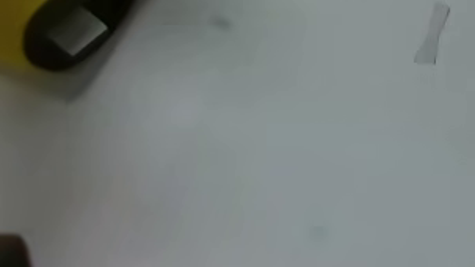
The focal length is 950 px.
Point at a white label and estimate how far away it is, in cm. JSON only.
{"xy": [72, 33], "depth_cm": 47.0}
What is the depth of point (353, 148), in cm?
43.1
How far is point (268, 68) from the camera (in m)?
0.46
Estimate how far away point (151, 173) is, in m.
0.43
